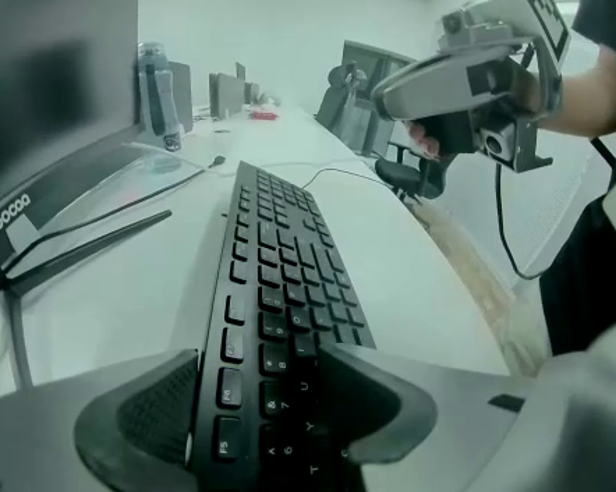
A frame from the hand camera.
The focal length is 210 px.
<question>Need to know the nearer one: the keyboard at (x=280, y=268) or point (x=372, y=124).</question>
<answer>The keyboard at (x=280, y=268)</answer>
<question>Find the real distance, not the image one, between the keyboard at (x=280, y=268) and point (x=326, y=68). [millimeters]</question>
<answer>3498mm</answer>
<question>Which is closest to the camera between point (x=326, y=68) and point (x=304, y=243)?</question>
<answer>Point (x=304, y=243)</answer>
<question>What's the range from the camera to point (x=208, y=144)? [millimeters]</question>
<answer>553mm</answer>
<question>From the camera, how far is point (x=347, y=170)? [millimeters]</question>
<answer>508mm</answer>
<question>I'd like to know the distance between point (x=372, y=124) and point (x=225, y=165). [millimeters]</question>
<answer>3839mm</answer>
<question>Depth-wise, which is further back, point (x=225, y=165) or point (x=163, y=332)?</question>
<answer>Point (x=225, y=165)</answer>
